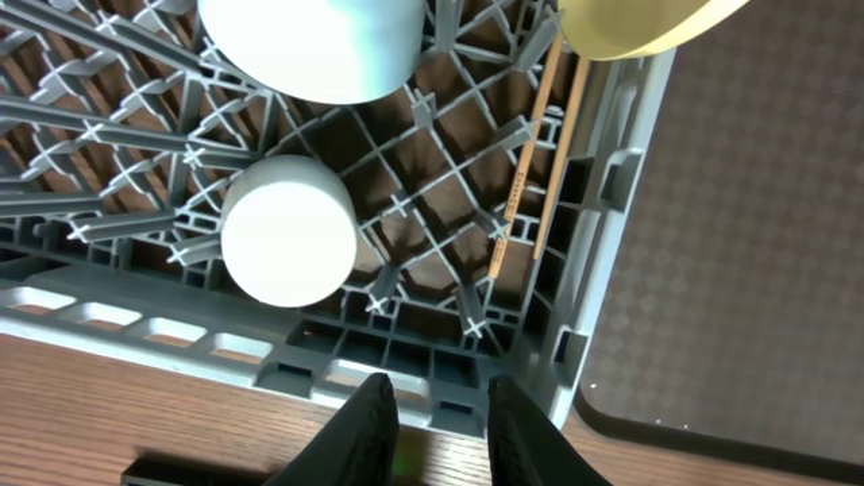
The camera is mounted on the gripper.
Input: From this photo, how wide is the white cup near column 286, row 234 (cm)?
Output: 6 centimeters
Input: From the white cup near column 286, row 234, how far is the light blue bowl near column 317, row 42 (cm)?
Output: Just about 9 centimeters.
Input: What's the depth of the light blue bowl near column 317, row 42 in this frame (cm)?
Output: That's 20 centimeters.
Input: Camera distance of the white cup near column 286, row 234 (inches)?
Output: I'd estimate 7 inches.
